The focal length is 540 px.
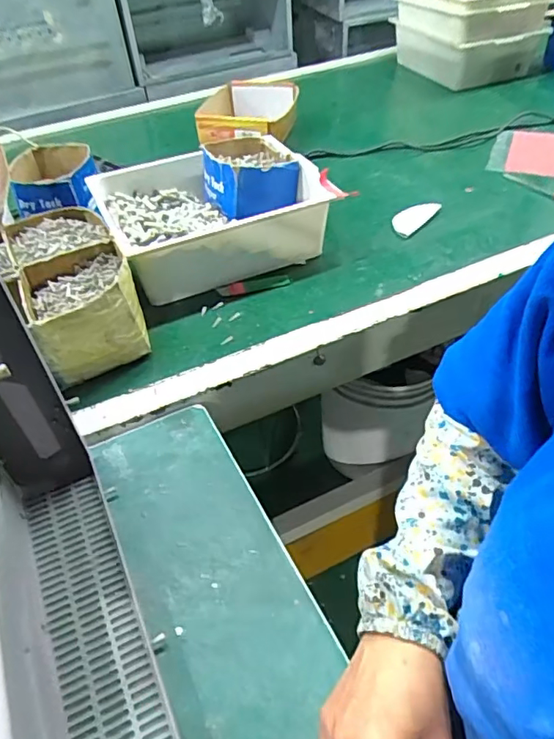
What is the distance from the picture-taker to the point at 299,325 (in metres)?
0.81

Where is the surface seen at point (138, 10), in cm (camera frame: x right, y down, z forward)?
(-38.3, -99.4, 151.0)

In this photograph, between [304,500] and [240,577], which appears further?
[304,500]

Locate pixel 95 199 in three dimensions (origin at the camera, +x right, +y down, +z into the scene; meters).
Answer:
(-0.303, -0.284, 0.911)

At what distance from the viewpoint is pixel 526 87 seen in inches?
53.70

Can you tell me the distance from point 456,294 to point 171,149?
0.91 m

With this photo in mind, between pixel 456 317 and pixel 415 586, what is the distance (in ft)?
1.94

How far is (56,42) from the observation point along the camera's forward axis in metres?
1.38

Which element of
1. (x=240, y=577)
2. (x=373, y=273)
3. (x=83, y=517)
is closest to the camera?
(x=240, y=577)

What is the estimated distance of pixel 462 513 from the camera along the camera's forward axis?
365 millimetres

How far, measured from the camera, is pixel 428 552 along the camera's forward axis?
0.35 metres

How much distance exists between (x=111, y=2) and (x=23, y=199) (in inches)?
33.16

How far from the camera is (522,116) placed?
1210mm

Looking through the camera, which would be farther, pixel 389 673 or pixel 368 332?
pixel 368 332

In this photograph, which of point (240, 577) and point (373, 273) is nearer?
point (240, 577)

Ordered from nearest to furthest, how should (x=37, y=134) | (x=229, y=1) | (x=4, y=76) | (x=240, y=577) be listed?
(x=240, y=577) < (x=37, y=134) < (x=4, y=76) < (x=229, y=1)

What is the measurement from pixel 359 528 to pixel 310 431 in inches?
13.10

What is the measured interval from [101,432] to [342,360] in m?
0.35

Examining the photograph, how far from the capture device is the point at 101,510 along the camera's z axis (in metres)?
0.61

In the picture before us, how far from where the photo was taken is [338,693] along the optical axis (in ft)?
1.07

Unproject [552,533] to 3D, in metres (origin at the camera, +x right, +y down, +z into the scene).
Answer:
(0.113, 0.067, 0.222)

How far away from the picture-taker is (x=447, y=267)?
873 mm

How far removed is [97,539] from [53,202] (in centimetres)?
62.0
